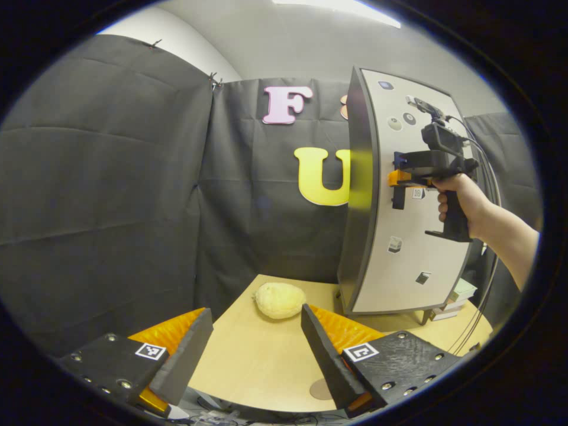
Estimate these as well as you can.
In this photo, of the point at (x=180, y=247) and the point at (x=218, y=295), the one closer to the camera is the point at (x=180, y=247).
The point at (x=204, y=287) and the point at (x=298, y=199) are 78.7 centimeters apart.
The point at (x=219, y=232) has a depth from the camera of 97.2 centimeters.
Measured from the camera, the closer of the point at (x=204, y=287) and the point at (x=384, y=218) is the point at (x=384, y=218).
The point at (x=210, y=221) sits 96.6 centimeters from the camera.
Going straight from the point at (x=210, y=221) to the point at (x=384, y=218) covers 84.8 centimeters.
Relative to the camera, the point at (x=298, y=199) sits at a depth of 89.8 centimeters.
